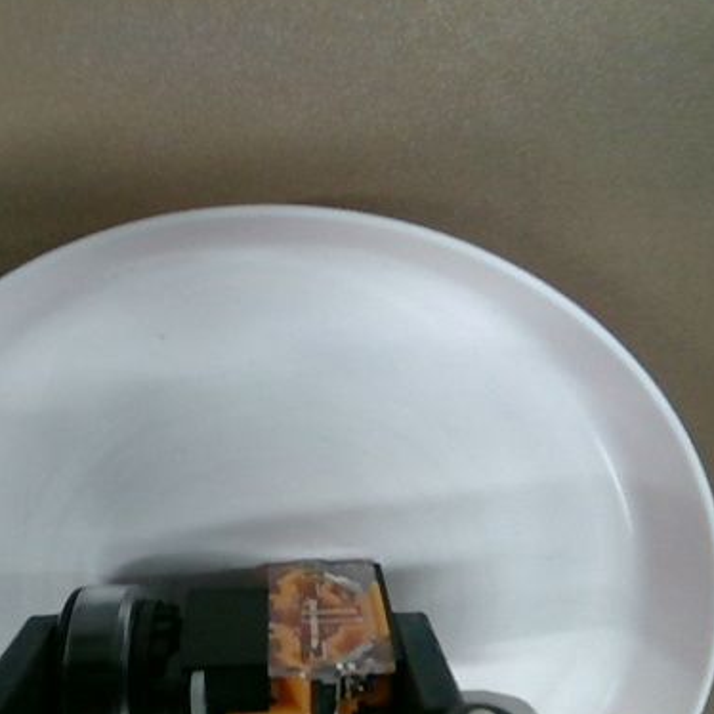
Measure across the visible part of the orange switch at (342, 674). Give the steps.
Actual span: about 2.4 cm
Edges: (269, 654), (390, 688)
Span in pixels = sqrt((390 - 269)^2 + (688 - 654)^2) = 126 px
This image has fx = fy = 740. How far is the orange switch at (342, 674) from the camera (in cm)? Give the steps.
Distance = focal length * actual span / span in pixels = 740 * 2.4 / 126 = 14.1 cm
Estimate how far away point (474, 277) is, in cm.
13.2
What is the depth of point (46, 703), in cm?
14.1
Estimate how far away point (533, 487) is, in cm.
15.6
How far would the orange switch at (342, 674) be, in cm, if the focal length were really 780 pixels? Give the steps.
Distance = focal length * actual span / span in pixels = 780 * 2.4 / 126 = 14.9 cm
